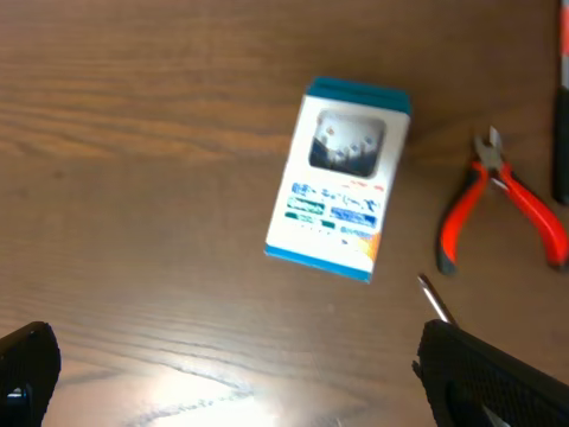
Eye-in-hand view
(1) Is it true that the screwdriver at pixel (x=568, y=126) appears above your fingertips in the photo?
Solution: yes
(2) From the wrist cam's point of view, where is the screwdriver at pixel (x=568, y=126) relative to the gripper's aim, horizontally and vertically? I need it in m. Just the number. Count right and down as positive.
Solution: (0.230, -0.016)
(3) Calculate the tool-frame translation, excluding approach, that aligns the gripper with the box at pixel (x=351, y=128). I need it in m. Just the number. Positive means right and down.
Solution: (0.086, -0.010)
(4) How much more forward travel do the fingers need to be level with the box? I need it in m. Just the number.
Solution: 0.209
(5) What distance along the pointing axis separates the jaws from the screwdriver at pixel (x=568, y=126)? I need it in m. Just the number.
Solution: 0.193
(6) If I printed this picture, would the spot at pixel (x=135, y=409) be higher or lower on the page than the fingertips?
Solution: lower
